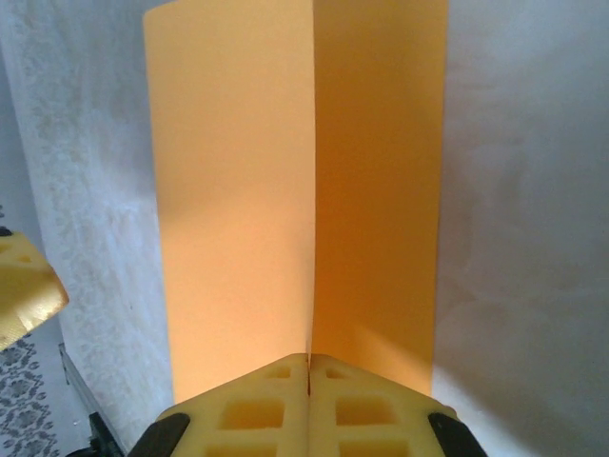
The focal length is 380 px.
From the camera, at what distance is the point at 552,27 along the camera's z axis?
2.49 inches

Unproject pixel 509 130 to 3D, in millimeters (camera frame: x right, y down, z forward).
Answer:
(39, -19, 71)

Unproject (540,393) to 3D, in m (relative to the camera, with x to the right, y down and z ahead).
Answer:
(0.049, 0.033, 0.076)

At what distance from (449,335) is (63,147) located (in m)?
0.375

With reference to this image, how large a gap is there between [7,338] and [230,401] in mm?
114

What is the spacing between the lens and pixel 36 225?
60.0 centimetres

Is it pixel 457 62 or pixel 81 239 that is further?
pixel 81 239

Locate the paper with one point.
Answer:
(237,190)

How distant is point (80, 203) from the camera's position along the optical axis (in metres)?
0.335

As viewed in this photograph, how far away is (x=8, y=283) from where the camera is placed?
12.6cm

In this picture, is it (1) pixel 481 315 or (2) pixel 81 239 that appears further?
(2) pixel 81 239

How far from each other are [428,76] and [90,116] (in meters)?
0.260

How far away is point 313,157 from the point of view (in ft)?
0.336

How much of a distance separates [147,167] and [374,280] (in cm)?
15.6

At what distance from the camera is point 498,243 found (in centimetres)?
7.7

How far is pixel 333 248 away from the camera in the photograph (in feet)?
0.341

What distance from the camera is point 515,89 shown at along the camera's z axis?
0.069 m

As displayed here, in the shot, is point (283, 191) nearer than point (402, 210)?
No
